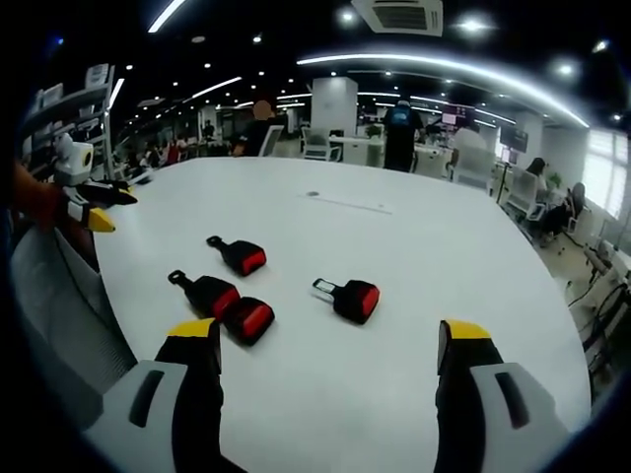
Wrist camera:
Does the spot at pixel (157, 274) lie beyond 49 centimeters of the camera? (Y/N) N.
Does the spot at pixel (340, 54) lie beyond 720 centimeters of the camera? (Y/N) N.
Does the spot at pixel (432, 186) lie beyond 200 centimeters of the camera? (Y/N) N.
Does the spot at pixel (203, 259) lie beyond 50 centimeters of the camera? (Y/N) N.
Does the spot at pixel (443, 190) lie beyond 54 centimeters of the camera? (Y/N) Y.
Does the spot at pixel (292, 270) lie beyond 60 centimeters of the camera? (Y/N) N.
